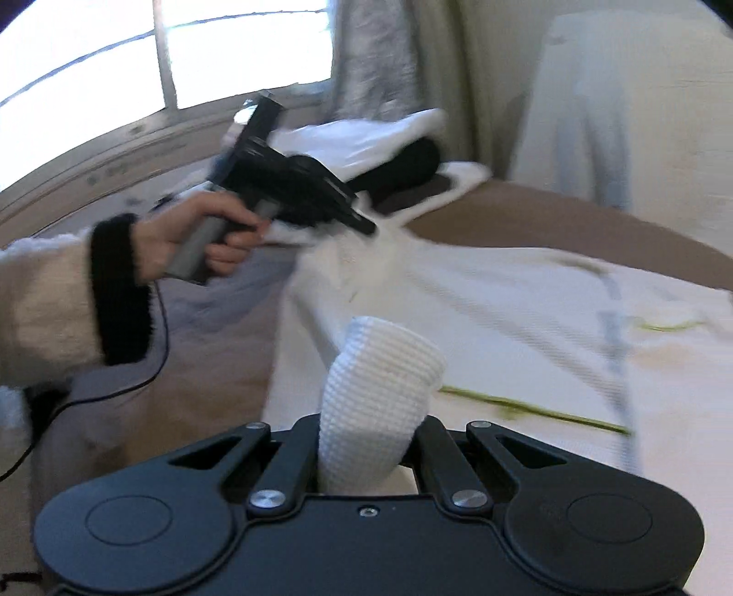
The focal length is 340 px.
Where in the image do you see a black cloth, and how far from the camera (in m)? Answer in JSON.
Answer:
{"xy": [403, 169], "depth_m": 0.569}

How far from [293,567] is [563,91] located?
1076 millimetres

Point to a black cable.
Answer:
[144,383]

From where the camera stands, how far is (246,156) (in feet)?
0.76

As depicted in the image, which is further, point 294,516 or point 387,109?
point 387,109

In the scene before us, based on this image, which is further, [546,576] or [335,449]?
[335,449]

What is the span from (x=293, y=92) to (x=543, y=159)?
92.8 centimetres

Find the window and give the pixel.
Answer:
(183, 55)

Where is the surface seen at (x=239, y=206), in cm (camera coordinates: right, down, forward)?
(-10.4, -9.4, 25.8)

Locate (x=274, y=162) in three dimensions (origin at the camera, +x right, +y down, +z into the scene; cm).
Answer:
(-7.1, -12.3, 23.9)

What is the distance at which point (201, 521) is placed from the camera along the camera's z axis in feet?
0.15

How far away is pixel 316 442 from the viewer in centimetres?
8.3

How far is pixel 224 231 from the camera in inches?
10.43

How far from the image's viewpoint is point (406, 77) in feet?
3.26

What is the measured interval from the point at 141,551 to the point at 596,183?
1.01 m

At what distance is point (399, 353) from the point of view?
0.09m

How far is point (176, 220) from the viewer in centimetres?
24.2

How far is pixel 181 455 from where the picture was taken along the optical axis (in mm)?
67

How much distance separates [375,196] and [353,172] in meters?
0.07

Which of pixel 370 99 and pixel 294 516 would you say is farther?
pixel 370 99
